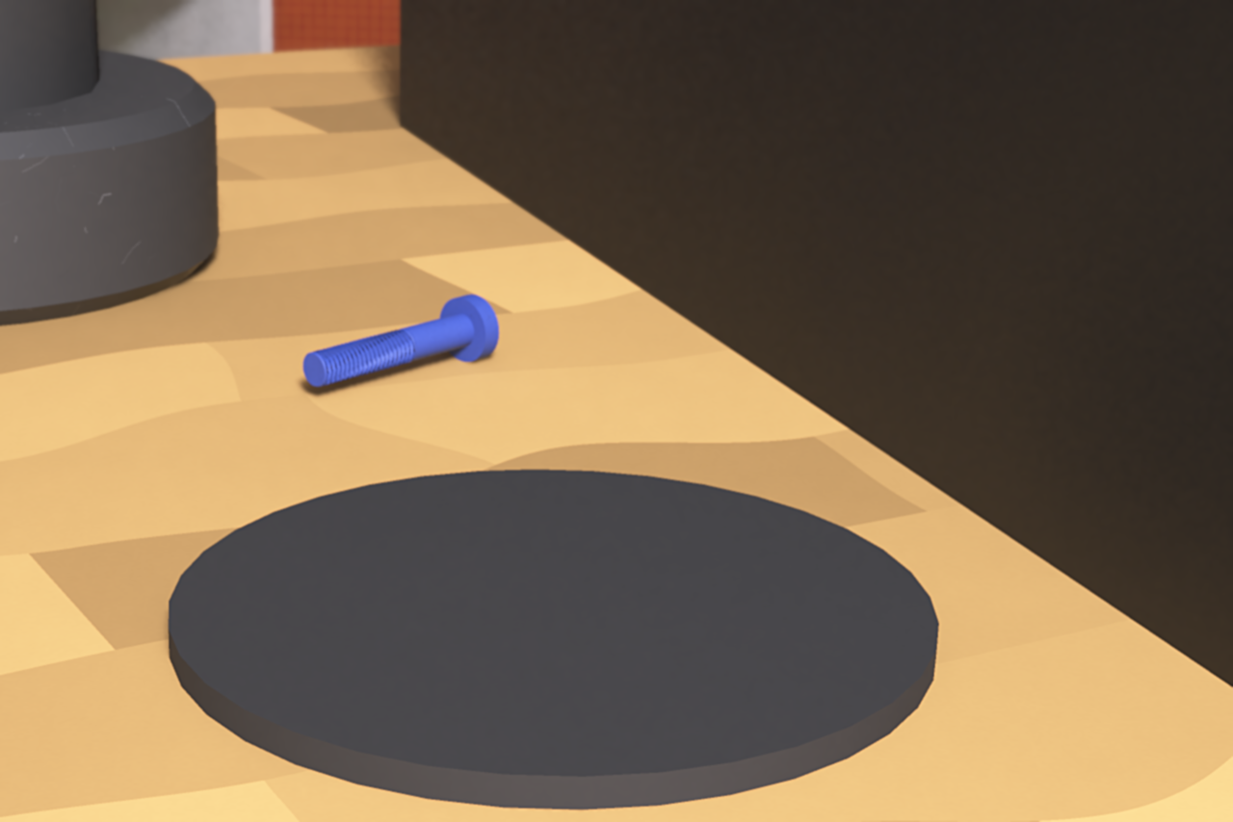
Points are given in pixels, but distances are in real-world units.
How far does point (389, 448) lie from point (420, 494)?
0.104 feet

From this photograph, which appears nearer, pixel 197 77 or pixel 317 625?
pixel 317 625

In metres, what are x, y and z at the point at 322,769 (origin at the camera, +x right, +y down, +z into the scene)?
(-0.032, 0.039, 0.254)

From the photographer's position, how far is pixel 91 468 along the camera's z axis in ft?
1.128

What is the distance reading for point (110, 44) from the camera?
5.784 ft

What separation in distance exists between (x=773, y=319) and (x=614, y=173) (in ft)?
0.246

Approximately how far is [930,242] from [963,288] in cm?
1.1

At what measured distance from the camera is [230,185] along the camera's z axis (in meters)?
0.523

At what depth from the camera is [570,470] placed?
13.30 inches

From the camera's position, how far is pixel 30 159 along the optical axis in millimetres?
402

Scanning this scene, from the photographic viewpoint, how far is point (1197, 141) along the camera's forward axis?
279 millimetres

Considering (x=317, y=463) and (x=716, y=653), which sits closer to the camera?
(x=716, y=653)

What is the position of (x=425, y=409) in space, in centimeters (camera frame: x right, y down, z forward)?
(-3.1, 0.0, 37.5)

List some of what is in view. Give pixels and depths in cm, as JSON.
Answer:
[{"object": "bolt", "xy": [450, 333], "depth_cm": 39.3}]

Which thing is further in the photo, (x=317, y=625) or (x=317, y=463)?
(x=317, y=463)

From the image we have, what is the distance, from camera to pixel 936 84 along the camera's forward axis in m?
0.336

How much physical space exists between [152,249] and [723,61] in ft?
0.365

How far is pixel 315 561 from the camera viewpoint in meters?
0.301
